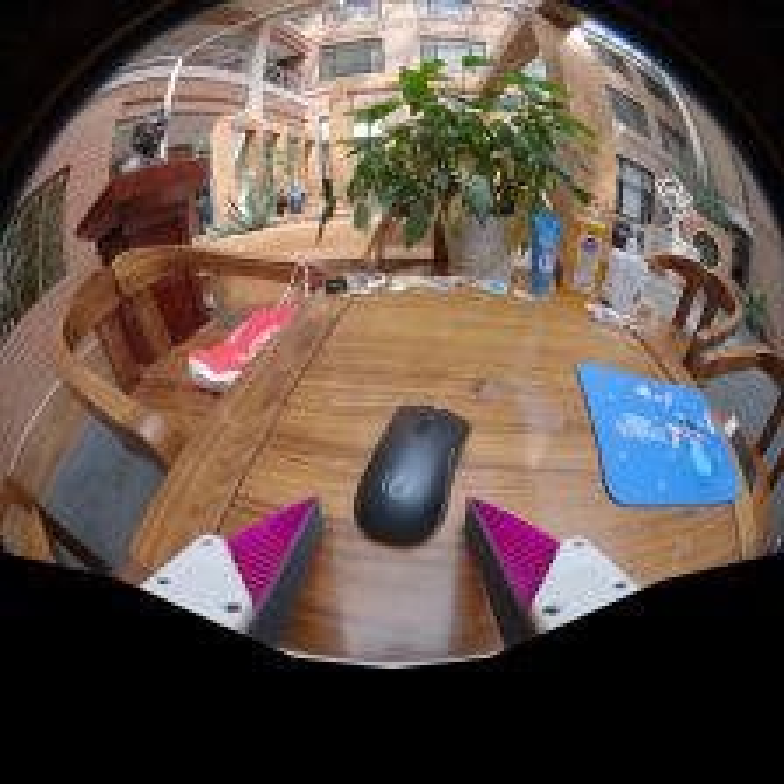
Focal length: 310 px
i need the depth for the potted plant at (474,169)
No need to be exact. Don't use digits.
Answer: seventy-three centimetres
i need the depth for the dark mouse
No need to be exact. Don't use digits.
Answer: eighteen centimetres
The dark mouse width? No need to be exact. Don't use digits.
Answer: six centimetres
